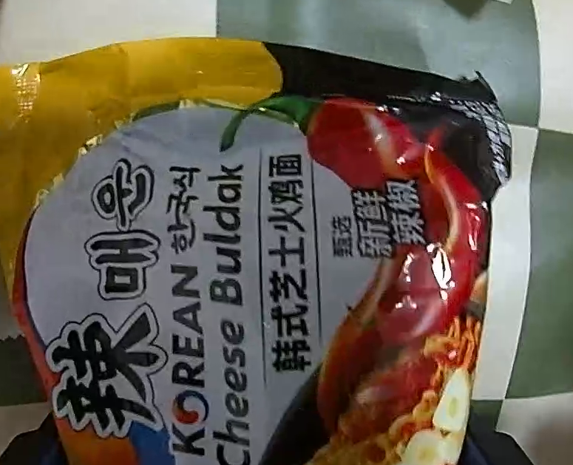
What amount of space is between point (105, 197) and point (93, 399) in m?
0.037

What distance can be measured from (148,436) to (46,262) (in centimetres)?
3.7

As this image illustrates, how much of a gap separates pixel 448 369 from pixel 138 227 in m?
0.061

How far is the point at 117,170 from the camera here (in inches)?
3.12

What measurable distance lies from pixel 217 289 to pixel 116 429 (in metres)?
0.032

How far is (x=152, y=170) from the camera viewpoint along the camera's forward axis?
7.9 centimetres

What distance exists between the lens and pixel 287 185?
7.7 cm

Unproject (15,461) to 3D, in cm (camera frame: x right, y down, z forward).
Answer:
(-5.1, 4.4, 6.8)

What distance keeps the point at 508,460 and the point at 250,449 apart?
0.052m

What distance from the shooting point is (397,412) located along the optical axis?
75 millimetres

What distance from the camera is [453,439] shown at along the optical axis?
3.08 inches

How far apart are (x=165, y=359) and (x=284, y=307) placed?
2.2 cm

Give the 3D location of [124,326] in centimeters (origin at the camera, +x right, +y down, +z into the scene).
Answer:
(-2.8, 1.6, 7.4)

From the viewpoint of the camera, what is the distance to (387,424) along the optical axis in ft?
0.244

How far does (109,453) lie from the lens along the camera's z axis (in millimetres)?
72

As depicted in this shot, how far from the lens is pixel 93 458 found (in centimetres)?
7.3

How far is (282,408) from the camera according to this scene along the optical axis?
0.074 metres

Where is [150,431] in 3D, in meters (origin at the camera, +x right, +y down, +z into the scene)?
(-0.024, 0.035, 0.073)
